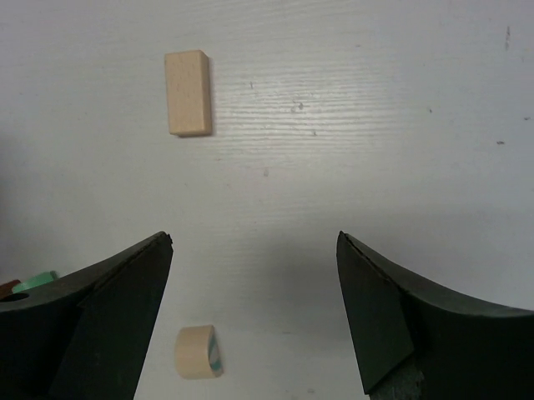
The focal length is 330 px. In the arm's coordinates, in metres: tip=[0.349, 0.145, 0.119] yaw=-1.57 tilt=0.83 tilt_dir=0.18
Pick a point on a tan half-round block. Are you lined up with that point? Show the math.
Tan half-round block: at (197, 356)
Spot straight below the gripper: (285, 216)
Gap right in the image: about -0.066 m
Gap up in the image: about -0.111 m
Image right, in the arm's axes = (cos(yaw), sin(yaw)) = (cos(-1.57), sin(-1.57)) = (0.001, -1.000)
Image up, in the arm's axes = (-sin(yaw), cos(yaw)) = (1.000, 0.001)
Move = gap right * image right + gap up * image up = -0.066 * (0.001, -1.000) + (-0.111) * (1.000, 0.001) = (-0.111, 0.066) m
Goal = tip + move = (0.349, 0.145) + (-0.111, 0.066) = (0.238, 0.211) m
Distance to move = sqrt((-0.111)^2 + 0.066^2) = 0.129 m
Lined up (within 0.02 m)? 0.129 >= 0.02, so no
